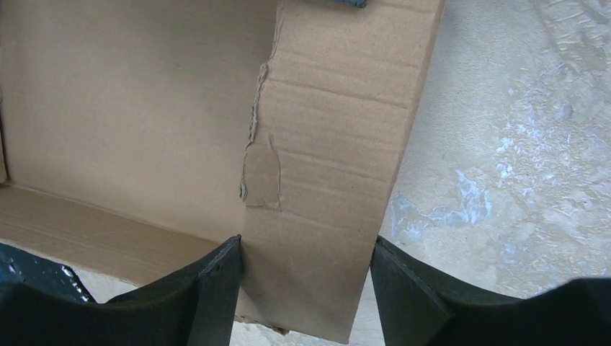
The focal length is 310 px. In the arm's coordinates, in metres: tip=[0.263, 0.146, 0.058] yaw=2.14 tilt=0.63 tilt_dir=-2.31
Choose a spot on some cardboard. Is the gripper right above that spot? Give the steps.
Cardboard: pixel (130, 75)
Spot straight below the gripper: (307, 232)
Gap right in the picture ≈ -0.128 m
Gap up in the picture ≈ 0.081 m
Picture right, in the arm's axes = (cos(yaw), sin(yaw)) = (cos(2.14), sin(2.14)) = (-0.539, 0.842)
Picture up, in the arm's axes = (-sin(yaw), cos(yaw)) = (-0.842, -0.539)
Move = gap right * picture right + gap up * picture up = -0.128 * (-0.539, 0.842) + 0.081 * (-0.842, -0.539) = (0.001, -0.151) m
New position = tip + move = (0.263, 0.146) + (0.001, -0.151) = (0.264, -0.005) m
Distance to move = sqrt(0.001^2 + (-0.151)^2) = 0.151 m
Lined up (within 0.02 m)? 0.151 >= 0.02, so no
